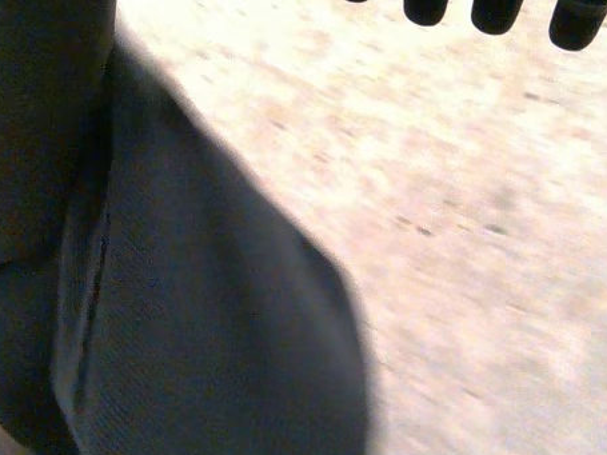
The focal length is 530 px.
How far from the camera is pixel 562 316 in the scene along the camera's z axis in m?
0.515

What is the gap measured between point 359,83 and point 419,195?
0.449 ft

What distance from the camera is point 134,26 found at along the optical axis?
603 mm

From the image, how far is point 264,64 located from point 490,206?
0.286m

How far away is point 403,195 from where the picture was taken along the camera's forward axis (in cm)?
54.6

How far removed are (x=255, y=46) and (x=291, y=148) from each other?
12.3 centimetres

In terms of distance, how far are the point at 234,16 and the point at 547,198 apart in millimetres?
391

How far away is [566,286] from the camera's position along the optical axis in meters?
0.516

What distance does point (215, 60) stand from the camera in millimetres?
585

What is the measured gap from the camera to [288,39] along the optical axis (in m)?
0.573

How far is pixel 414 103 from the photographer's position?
0.548 metres

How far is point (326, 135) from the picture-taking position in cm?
56.2

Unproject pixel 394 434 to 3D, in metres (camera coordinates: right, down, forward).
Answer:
(0.093, 0.211, 0.538)

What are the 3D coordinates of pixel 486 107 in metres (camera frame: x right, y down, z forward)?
(0.191, -0.126, 0.535)

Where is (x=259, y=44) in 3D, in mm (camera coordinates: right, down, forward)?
(-48, -203, 578)

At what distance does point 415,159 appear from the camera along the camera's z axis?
54.5 cm

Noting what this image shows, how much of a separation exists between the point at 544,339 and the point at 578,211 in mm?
133
